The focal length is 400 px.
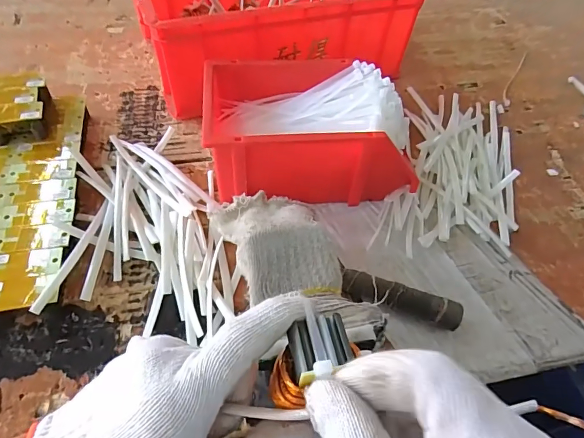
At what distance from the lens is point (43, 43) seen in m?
0.699

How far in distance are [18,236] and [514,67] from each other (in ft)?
2.747

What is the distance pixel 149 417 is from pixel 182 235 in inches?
10.84

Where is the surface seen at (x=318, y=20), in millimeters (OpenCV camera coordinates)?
(36, -273, 555)

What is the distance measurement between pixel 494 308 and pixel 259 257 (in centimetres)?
27.9

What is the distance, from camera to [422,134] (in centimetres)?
59.6

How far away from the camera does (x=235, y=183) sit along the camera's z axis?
447 millimetres

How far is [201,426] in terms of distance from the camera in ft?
0.631

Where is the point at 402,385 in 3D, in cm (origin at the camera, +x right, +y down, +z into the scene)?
(4.5, 6.7, 16.4)

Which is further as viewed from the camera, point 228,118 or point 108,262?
point 228,118

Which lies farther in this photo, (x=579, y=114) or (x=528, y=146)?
(x=579, y=114)

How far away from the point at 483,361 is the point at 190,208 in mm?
345

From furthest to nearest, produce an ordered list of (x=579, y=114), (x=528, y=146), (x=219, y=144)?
(x=579, y=114) → (x=528, y=146) → (x=219, y=144)

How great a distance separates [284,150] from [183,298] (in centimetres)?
18.5

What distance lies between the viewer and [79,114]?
53.7 cm

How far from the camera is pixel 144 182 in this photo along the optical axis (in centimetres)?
49.9

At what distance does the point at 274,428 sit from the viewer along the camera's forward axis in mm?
217

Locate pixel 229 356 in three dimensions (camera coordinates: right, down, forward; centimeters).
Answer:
(-3.0, 6.6, 19.5)

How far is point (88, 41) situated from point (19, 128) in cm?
29.3

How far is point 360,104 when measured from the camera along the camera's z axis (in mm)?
471

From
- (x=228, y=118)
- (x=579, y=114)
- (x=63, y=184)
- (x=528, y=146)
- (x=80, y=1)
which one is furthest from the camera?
(x=80, y=1)

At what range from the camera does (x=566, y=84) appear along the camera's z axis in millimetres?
745

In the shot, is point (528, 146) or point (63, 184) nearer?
point (63, 184)
